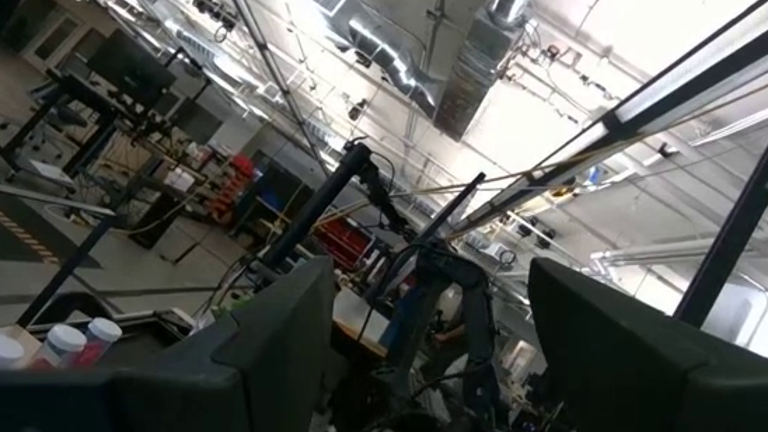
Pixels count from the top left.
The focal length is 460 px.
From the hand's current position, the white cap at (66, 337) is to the left.
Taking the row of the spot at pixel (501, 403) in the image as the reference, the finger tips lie above it.
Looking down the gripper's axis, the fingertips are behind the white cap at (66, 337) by 7.5 inches.
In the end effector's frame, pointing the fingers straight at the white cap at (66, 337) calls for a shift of 10.3 inches to the left and 6.5 inches down.
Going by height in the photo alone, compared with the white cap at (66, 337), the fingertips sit higher.
